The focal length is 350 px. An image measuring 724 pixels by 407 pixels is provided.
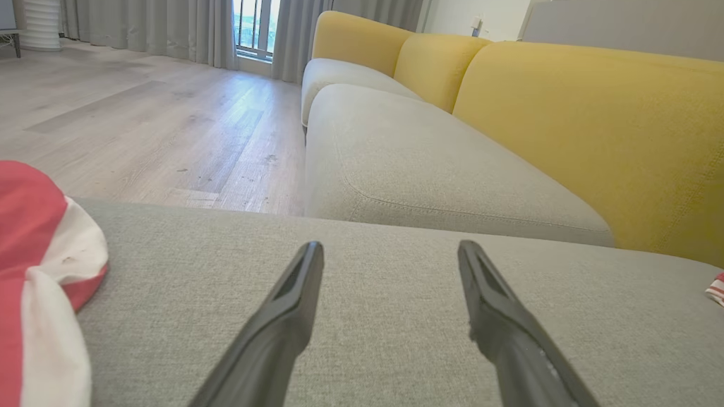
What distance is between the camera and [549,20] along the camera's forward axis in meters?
1.462

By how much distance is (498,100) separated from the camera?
1.199m

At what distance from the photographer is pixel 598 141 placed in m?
0.747

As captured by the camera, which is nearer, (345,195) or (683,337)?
(683,337)

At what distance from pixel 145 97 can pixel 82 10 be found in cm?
182.3

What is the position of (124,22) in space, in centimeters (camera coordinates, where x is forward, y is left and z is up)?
(304.3, 198.3, 151.2)

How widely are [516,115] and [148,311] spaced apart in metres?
1.124

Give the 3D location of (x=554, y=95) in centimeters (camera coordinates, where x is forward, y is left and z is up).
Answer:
(91.9, -52.9, 29.7)

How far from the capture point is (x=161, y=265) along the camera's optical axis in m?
0.225

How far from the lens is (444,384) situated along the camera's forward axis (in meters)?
0.172

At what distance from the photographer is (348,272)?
0.826 ft

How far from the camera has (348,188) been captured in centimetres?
54.3

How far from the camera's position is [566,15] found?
1364mm

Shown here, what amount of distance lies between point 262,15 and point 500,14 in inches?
90.68

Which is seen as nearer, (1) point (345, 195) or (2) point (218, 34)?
(1) point (345, 195)

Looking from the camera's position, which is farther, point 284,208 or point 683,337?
point 284,208

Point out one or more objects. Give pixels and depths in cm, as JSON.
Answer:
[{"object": "yellow backrest", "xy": [641, 139], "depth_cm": 64.7}, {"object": "wooden floor", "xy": [120, 125], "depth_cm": 147.7}]

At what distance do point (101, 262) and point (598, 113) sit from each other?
92.6 cm
